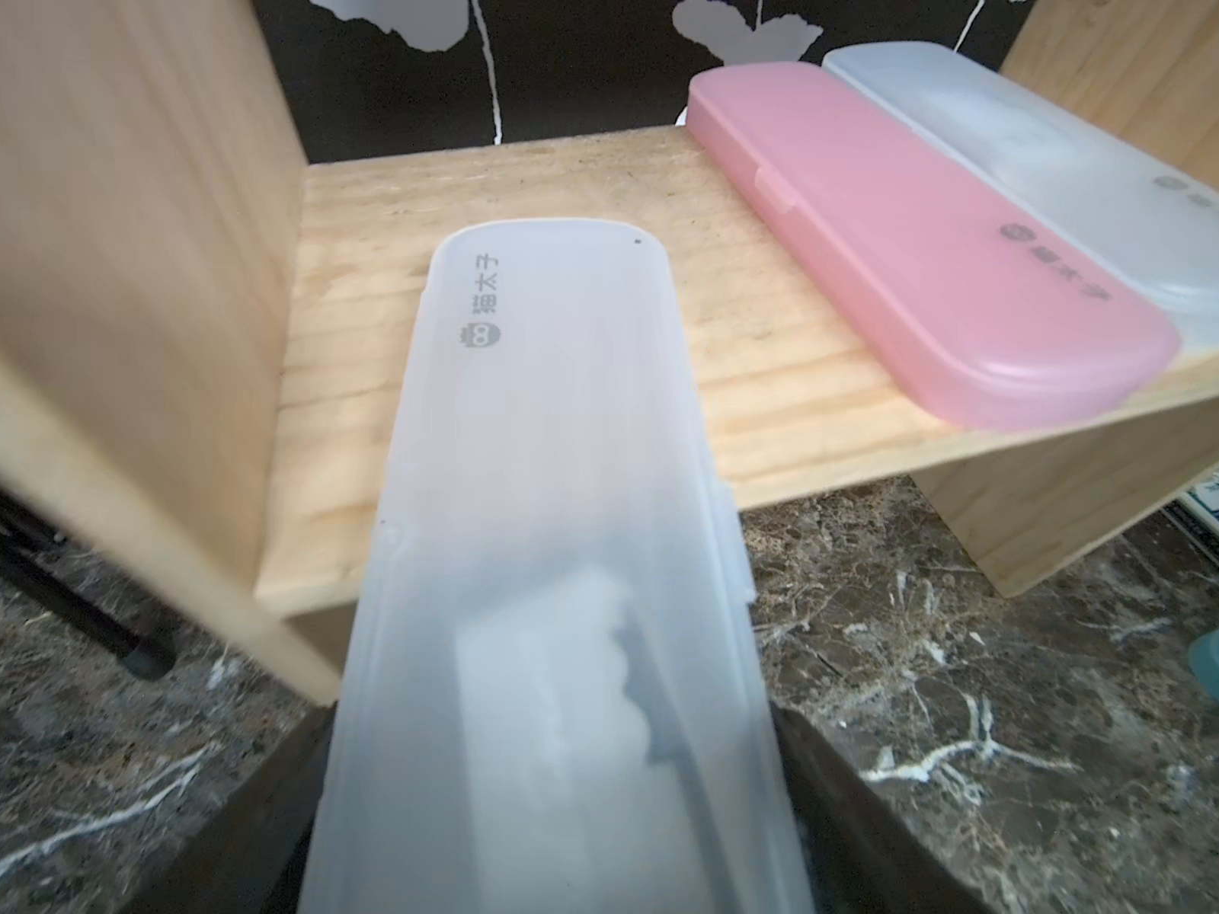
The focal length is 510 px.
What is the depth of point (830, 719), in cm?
29.2
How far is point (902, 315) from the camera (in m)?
0.149
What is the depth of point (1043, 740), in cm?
28.6
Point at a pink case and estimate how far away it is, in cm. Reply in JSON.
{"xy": [1012, 337], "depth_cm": 13.9}
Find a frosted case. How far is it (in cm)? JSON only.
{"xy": [1053, 176], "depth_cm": 19.2}
